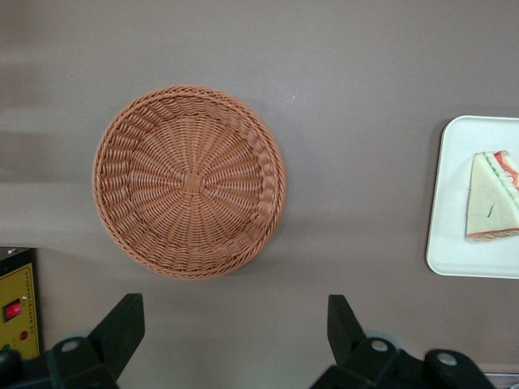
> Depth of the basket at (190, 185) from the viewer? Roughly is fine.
51 centimeters or so.
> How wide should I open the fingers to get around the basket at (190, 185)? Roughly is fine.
Just about 29 centimeters.
